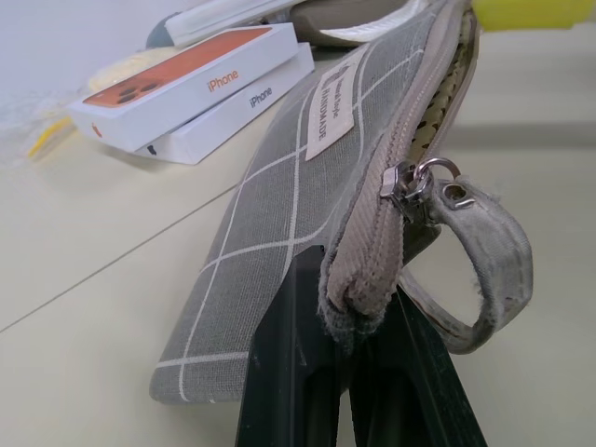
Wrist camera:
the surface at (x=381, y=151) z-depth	7.8 cm
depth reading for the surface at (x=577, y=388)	10.0 cm
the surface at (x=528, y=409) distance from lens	9.9 cm
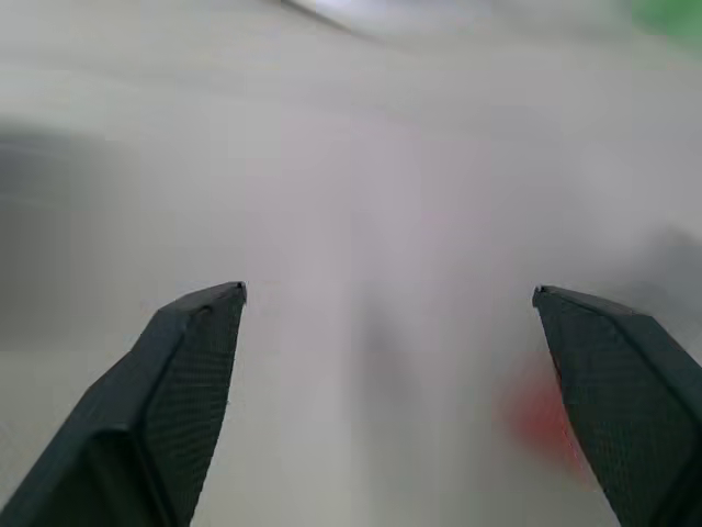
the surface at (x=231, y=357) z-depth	9.1 cm
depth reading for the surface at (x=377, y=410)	15.4 cm
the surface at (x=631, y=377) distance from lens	6.6 cm
